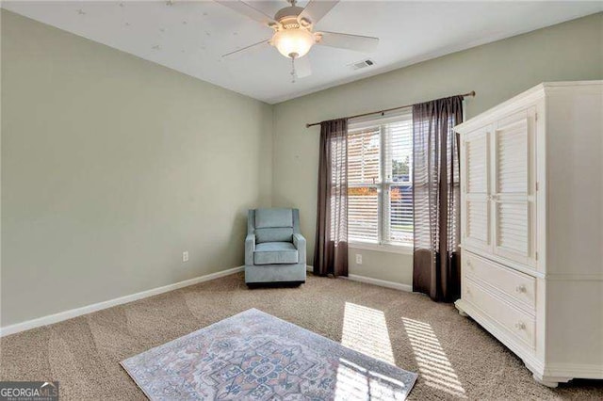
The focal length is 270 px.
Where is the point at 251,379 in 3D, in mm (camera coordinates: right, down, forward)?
(-313, 1116, 1692)

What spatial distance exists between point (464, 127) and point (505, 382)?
202cm

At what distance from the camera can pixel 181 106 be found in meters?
3.41

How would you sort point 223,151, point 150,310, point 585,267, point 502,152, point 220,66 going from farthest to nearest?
point 223,151
point 220,66
point 150,310
point 502,152
point 585,267

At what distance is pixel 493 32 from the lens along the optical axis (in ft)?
8.48

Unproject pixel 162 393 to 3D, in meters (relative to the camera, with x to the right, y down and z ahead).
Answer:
(-0.80, 1.11, 1.57)

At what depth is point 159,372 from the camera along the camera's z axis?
5.76 ft

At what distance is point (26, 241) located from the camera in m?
2.33

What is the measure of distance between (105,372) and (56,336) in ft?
2.77

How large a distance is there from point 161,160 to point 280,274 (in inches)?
77.9

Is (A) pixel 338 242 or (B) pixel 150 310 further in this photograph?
(A) pixel 338 242

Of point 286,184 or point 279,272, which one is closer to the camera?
point 279,272

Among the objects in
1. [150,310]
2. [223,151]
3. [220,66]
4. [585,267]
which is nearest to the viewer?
[585,267]

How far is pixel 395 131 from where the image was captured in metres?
3.40

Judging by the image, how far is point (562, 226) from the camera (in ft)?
5.57

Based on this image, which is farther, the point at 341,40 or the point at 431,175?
the point at 431,175

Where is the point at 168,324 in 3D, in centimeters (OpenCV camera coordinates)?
(-119, 111, 244)

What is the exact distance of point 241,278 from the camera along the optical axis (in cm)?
381

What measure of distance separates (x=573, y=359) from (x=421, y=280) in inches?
58.6

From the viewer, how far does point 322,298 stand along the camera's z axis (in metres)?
3.05

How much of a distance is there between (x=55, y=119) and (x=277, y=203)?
289 cm

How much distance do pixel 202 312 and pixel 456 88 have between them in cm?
354

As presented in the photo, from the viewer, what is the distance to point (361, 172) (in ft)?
12.0
